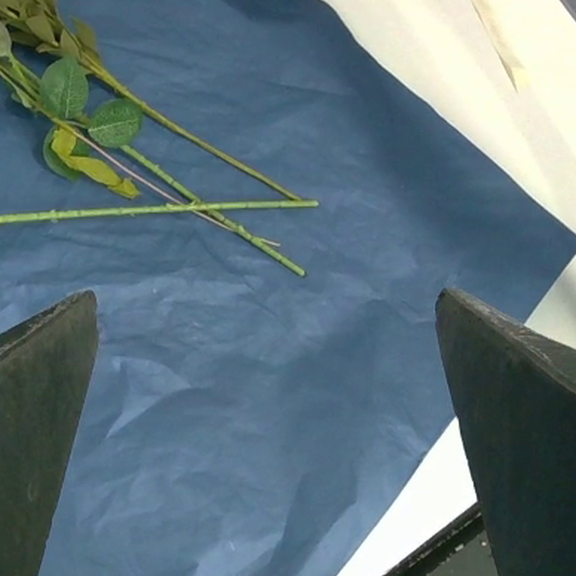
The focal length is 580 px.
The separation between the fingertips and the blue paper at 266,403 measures 264 mm.
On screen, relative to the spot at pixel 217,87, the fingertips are lower.
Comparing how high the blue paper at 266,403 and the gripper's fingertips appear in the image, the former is lower.
